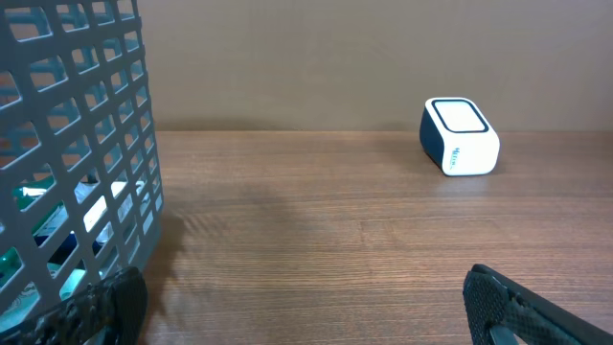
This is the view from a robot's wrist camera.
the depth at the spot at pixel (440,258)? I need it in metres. About 0.335 m.
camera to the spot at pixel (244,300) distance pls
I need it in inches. The camera is 11.3 in from the spot at pixel (244,300).
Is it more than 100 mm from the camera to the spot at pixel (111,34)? Yes
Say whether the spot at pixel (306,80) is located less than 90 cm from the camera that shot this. Yes
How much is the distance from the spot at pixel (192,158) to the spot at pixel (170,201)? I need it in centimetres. Best guess: 12.1 cm.
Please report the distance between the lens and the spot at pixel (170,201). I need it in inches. 16.4 in from the camera.
